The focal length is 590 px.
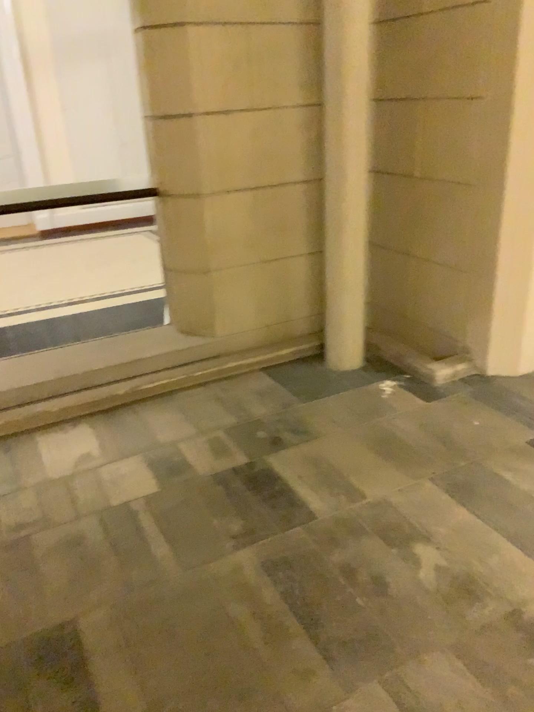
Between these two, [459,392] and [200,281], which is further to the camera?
[200,281]

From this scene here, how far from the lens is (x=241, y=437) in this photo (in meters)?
2.62

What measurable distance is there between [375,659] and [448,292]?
82.2 inches

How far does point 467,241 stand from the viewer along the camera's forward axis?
297cm

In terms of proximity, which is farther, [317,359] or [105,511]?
[317,359]

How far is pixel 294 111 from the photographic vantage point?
3168 millimetres

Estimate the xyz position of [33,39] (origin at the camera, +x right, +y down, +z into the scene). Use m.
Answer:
(-1.12, -1.49, 2.85)

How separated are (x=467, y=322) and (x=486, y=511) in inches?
49.6

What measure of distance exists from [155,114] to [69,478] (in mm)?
1832

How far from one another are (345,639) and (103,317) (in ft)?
10.2

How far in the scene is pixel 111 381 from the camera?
304 centimetres

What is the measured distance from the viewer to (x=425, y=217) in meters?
3.22

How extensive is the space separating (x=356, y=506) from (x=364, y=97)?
1.84 m

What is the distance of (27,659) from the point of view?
1.61m

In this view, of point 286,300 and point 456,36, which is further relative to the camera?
point 286,300

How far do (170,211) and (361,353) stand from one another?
1.34 m

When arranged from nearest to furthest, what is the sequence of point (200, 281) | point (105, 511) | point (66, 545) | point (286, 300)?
point (66, 545), point (105, 511), point (200, 281), point (286, 300)

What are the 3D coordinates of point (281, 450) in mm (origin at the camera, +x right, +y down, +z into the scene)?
(64, 432, 2498)

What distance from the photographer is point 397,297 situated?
360 cm

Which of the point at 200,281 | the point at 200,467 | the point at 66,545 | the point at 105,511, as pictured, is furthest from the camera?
the point at 200,281

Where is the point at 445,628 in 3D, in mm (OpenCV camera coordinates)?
(495, 774, 1634)

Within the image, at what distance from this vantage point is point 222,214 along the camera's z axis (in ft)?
10.4

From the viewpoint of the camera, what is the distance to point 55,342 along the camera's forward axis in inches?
150
